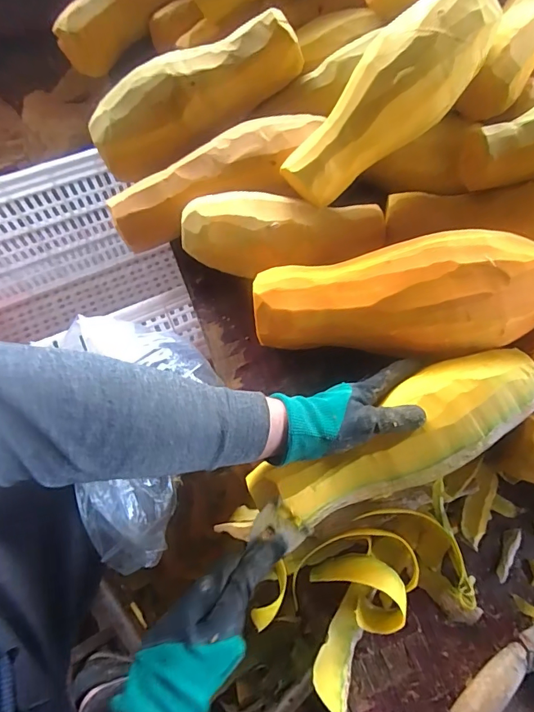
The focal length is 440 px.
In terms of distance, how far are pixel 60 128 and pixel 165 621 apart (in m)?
1.205

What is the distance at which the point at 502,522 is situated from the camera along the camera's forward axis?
1.572 ft

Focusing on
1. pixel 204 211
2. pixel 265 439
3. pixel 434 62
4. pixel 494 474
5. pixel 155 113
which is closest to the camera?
pixel 265 439

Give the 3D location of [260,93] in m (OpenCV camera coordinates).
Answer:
(-0.007, -0.373, 0.627)

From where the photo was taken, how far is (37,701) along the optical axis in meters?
0.384

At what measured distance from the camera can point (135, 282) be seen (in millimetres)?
1024

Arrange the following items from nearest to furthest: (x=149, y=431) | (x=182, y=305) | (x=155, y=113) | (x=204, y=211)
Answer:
(x=149, y=431) < (x=204, y=211) < (x=155, y=113) < (x=182, y=305)

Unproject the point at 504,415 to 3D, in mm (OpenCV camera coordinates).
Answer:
(240, 60, 426)

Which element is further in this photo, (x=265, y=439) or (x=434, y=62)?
(x=434, y=62)

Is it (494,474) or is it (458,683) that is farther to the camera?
(494,474)

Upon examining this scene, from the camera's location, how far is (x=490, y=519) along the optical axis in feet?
1.573

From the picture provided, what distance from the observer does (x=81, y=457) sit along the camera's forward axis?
32.5 cm

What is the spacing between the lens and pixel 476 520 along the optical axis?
1.543 ft

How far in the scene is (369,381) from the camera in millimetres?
461

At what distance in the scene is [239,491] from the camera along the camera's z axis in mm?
663

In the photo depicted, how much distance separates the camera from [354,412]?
0.420 m

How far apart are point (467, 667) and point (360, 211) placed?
1.747ft

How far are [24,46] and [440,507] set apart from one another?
1476 millimetres

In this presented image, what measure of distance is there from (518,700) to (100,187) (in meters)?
0.983

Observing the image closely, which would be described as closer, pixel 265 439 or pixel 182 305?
pixel 265 439

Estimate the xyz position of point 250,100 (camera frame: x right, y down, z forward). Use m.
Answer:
(-0.022, -0.363, 0.626)

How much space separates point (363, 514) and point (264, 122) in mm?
505

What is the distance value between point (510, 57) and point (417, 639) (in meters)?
0.656
